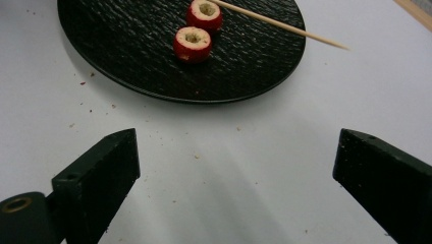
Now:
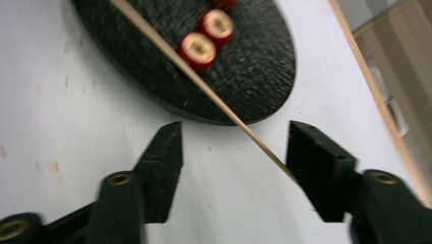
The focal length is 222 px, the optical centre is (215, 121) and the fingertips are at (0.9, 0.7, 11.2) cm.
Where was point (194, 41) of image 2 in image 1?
[186, 35]
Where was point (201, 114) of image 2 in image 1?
[215, 97]
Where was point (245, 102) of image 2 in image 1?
[258, 71]
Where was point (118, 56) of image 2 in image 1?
[123, 72]
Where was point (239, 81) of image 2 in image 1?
[247, 55]
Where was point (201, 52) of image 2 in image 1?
[196, 41]
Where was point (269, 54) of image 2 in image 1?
[270, 18]
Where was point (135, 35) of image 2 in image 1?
[133, 47]
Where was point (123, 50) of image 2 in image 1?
[127, 63]
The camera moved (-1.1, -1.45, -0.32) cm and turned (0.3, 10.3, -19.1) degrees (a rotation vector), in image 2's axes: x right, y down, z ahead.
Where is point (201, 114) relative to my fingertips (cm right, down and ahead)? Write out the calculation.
In image 1: (215, 97)
Lens distortion: small
With the camera's turn undone = (215, 97) rotated by (-0.3, -10.3, 19.1) degrees = (183, 93)
Parallax in y = 93 - 114 = -21 px
Pixels from centre = 93 - 121 = -28 px
Depth = (focal length × move down - pixels from centre × move ahead) / parallax = (222 × (-1.45) - (-28) × (-0.32)) / (-21) = (-321.9 - 8.96) / (-21) = -330.86 / (-21) = 15.8 cm
Right of the camera = (x - centre x) × depth / focal length = (201 - 215) × 15.8 / 222 = -1.0 cm
Down from the camera = (y - centre y) × depth / focal length = (114 - 121) × 15.8 / 222 = -0.5 cm
From the fingertips = (right, down, depth) - fingertips = (-1.0, -0.5, 15.8) - (0.9, 0.7, 11.2) = (-1.9, -1.2, 4.6) cm
Is that point where the fingertips would close? no
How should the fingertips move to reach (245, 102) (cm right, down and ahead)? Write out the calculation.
In image 1: (258, 71)
Lens distortion: small
With the camera's turn undone = (258, 71) rotated by (-0.3, -10.3, 19.1) degrees = (232, 83)
Parallax in y = 83 - 102 = -19 px
Pixels from centre = 83 - 121 = -38 px
Depth = (focal length × move down - pixels from centre × move ahead) / parallax = (222 × (-1.45) - (-38) × (-0.32)) / (-19) = (-321.9 - 12.16) / (-19) = -334.06 / (-19) = 17.6 cm
Right of the camera = (x - centre x) × depth / focal length = (245 - 215) × 17.6 / 222 = 2.4 cm
Down from the camera = (y - centre y) × depth / focal length = (102 - 121) × 17.6 / 222 = -1.5 cm
From the fingertips = (right, down, depth) - fingertips = (2.4, -1.5, 17.6) - (0.9, 0.7, 11.2) = (1.5, -2.2, 6.4) cm
Is that point where the fingertips would close? no
